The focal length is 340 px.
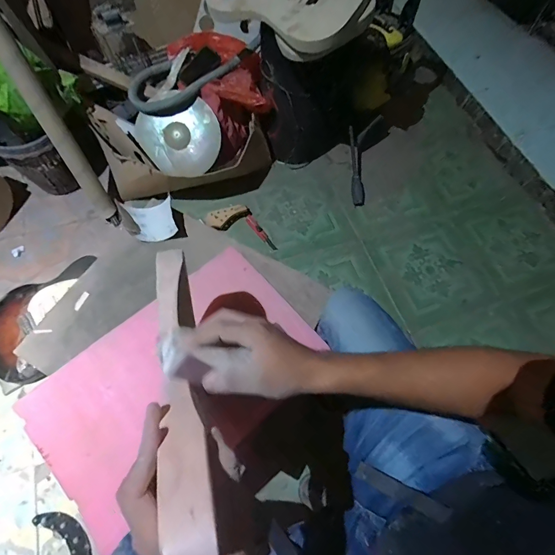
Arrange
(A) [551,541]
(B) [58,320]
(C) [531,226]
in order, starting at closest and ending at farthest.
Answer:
(A) [551,541], (B) [58,320], (C) [531,226]

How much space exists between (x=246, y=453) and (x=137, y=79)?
1.278 metres

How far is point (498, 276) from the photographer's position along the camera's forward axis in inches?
49.09

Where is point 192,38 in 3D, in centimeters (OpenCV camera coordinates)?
(-30.6, -86.3, 122.2)

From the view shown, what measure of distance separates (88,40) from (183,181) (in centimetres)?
63.9

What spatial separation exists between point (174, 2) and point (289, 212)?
2.848 feet

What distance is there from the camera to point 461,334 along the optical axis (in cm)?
118.0

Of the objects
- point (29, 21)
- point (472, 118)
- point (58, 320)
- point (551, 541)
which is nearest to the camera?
point (551, 541)

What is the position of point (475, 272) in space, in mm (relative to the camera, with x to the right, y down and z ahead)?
(726, -19, 1242)

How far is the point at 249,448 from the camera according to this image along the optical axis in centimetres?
96.7

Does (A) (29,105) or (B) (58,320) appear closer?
(B) (58,320)

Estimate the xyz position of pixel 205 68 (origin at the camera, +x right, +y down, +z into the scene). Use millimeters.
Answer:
(-258, -753, 1221)

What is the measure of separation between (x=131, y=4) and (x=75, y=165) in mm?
670

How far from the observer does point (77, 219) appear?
1278mm

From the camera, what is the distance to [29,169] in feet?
3.757

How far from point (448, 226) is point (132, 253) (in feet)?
3.844

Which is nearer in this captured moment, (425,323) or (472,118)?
(425,323)

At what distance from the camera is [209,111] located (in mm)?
1149

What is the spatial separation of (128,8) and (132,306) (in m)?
1.208

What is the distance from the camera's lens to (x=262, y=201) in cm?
134.3

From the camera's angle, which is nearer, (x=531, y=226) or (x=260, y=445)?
(x=260, y=445)

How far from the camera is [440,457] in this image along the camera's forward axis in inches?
19.14

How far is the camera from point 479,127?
4.697ft
